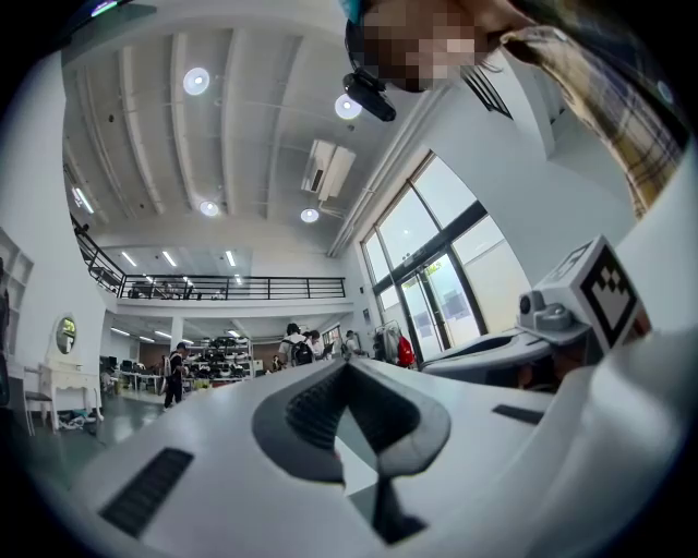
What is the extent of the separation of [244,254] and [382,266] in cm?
525.1

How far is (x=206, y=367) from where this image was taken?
10.183ft

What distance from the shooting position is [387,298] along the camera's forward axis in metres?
4.319

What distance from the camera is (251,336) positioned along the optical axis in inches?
288.61

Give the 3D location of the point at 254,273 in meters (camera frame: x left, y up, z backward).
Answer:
(2.940, 0.165, -4.844)

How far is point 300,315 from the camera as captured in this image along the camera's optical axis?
4.774 meters

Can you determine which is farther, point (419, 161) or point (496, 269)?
point (419, 161)

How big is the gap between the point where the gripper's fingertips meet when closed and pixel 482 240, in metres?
3.148

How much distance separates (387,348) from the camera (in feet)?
11.139

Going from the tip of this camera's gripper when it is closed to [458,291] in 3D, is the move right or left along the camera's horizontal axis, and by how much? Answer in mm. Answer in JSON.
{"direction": "right", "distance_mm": 1966}

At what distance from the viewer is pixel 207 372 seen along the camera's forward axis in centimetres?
307.5

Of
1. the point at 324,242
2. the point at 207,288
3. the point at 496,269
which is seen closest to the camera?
the point at 496,269

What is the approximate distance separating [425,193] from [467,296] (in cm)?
232.8

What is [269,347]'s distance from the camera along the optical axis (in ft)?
25.451

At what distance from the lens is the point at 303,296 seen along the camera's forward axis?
201.98 inches

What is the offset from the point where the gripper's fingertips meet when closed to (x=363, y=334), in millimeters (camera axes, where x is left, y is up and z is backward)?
(-483, -1599, -4586)

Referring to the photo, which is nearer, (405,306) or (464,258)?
(464,258)

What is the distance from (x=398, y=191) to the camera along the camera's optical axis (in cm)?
382.5

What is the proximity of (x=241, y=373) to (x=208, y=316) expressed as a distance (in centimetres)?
171.1

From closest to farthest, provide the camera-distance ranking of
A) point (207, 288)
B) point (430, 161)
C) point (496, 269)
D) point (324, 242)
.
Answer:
point (496, 269)
point (430, 161)
point (207, 288)
point (324, 242)

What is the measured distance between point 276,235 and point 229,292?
2.528m

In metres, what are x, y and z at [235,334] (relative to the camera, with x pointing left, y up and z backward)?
(4.052, -2.029, -5.129)

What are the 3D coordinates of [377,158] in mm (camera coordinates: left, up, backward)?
(-818, 3185, -3772)

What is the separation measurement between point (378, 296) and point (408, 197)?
274.0cm

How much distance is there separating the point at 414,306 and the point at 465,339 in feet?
4.191

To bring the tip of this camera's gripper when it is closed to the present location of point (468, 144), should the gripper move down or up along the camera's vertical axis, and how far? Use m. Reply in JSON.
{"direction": "up", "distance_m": 2.313}

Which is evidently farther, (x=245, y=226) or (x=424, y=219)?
(x=245, y=226)
